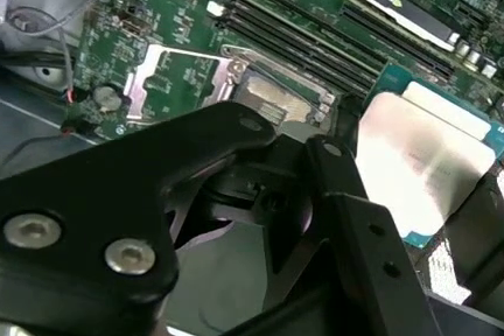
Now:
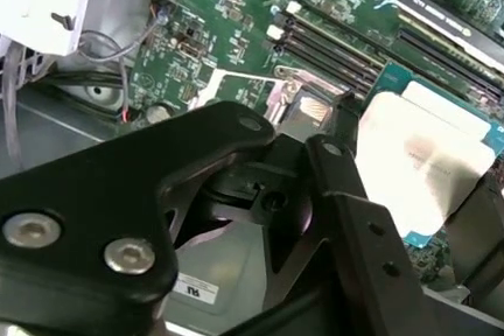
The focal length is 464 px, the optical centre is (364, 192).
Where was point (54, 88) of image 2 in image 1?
[2, 69]
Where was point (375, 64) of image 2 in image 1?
[320, 43]
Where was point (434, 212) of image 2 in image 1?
moved
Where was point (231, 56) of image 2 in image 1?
[177, 35]
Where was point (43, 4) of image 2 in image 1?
out of view
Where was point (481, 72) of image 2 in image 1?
[429, 51]
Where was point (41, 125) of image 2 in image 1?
out of view
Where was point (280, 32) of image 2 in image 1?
[221, 8]
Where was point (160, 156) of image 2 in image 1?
on the gripper
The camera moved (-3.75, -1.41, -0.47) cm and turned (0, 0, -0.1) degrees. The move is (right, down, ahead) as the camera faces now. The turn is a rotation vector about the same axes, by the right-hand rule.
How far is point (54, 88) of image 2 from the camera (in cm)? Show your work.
In image 1: (2, 69)
Lens distortion: too large to triangulate
Depth ≈ 35.8 cm
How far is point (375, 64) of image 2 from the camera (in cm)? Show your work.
In image 1: (320, 43)
Lens distortion: small
Corrected for the turn = (320, 43) rotated by (0, 0, 0.1) degrees = (320, 43)
Shift in x = 320 - 375 = -55 px
Pixels from centre = 320 - 364 = -44 px
Depth = (focal length · move right - pixels from centre · move ahead) / shift = (464 · (-3.75) - (-44) · (-0.47)) / (-55) = (-1740 - 20.68) / (-55) = -1760.68 / (-55) = 32.0 cm
